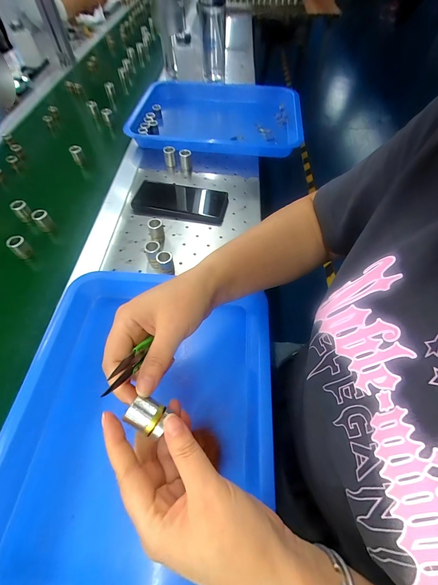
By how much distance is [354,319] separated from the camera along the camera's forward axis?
0.710 ft

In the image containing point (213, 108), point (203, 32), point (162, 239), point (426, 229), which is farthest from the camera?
point (203, 32)

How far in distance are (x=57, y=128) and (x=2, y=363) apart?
66.7 cm

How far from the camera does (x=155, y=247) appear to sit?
0.399 meters

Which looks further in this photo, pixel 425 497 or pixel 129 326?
pixel 129 326

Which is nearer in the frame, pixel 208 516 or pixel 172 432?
pixel 208 516

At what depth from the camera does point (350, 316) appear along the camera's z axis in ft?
0.720

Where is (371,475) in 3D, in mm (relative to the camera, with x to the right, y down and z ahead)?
(100, 120, 180)

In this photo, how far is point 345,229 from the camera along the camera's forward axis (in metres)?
0.285

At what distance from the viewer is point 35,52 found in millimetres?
1001

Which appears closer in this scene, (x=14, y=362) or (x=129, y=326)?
(x=129, y=326)

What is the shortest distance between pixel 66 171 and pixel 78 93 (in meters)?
0.274

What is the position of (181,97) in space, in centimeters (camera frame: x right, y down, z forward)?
(-10.4, -53.7, 75.3)

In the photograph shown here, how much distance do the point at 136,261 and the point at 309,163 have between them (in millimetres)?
1852

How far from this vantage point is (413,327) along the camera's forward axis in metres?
0.181

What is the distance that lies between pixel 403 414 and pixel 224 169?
516 mm

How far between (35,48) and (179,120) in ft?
2.386

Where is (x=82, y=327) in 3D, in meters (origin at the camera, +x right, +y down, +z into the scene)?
(-0.172, 0.044, 0.344)

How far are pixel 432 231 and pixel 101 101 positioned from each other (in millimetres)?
1087

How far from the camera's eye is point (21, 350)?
0.365 meters

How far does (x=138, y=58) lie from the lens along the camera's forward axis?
1012 mm

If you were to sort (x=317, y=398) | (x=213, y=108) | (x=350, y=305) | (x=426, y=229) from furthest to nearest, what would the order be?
(x=213, y=108) → (x=317, y=398) → (x=350, y=305) → (x=426, y=229)

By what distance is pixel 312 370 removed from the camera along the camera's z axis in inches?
9.91
